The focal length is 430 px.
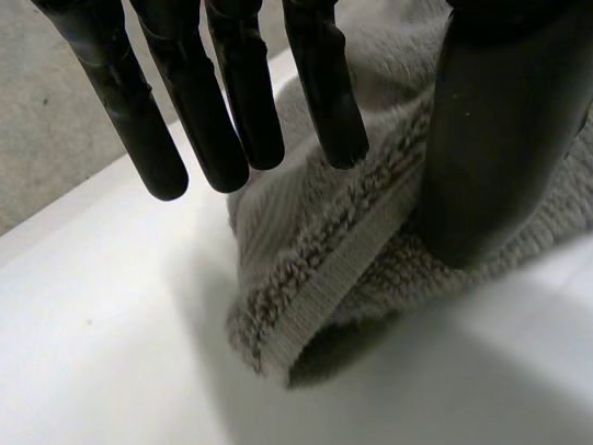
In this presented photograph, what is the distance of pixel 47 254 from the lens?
35.8 cm

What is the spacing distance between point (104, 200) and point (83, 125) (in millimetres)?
173

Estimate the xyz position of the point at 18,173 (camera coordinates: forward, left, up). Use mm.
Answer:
(514, 331, 58)

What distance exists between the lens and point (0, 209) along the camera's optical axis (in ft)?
1.69

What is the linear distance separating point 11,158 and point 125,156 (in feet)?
0.41

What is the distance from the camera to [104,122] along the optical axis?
0.54m

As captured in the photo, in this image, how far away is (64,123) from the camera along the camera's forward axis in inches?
20.48

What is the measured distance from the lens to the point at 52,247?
36.9 centimetres

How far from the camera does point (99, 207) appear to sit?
399 millimetres

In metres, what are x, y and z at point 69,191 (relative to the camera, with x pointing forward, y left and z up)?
(0.519, 0.272, 0.038)

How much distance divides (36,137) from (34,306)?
0.31m

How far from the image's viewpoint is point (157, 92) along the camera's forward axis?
555mm

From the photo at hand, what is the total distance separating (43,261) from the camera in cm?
34.8

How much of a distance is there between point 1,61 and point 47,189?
5.87 inches

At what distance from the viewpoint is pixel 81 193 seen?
485 millimetres

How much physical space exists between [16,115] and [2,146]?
0.129 feet

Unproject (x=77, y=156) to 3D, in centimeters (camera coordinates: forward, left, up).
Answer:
(53.7, 27.2, 8.3)

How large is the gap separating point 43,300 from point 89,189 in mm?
228
